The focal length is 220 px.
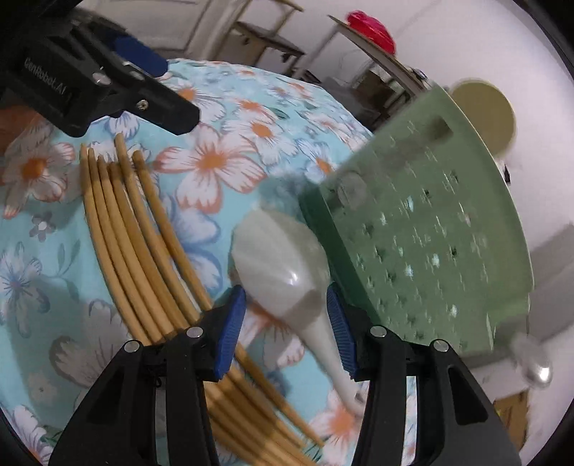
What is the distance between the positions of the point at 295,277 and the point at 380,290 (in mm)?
68

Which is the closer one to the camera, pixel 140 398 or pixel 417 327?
pixel 140 398

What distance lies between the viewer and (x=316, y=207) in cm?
17.6

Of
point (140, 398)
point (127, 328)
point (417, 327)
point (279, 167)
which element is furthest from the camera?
point (279, 167)

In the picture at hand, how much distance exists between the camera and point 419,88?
629 mm

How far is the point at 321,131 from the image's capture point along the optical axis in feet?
0.82

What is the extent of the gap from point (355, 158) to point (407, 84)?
92.7cm

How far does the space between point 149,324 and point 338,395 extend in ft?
0.43

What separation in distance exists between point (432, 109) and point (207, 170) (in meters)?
0.15

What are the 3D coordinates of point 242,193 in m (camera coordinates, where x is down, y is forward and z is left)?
(-0.030, 0.148, 0.029)

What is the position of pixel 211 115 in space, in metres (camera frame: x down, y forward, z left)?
(-0.101, 0.156, 0.060)

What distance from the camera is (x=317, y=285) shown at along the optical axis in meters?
0.14

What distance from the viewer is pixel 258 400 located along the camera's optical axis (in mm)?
95

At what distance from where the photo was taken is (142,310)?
86mm

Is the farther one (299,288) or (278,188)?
(278,188)

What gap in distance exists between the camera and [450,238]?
0.10 m

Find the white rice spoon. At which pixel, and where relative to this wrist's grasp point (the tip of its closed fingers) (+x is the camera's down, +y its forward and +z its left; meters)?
(283, 263), offset (-0.021, 0.002, 0.001)

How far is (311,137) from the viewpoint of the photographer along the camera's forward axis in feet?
0.75
